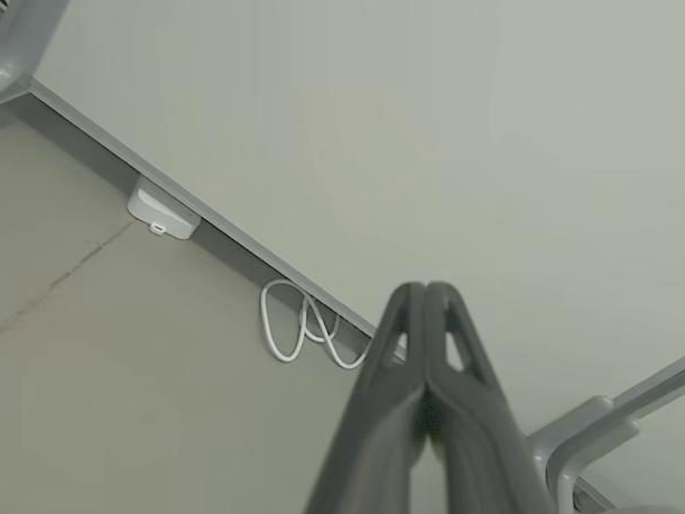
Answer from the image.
which nearer the spot at (487,48) or the spot at (303,209)	The spot at (487,48)
the spot at (386,255) depth	78.6 centimeters
viewer distance to the spot at (537,193)	68.7 centimeters
the spot at (334,35) range from camera	64.3 centimeters
sensor-to-spot at (622,338) distance	77.9 centimeters
distance camera to the spot at (636,473)	93.1 centimeters
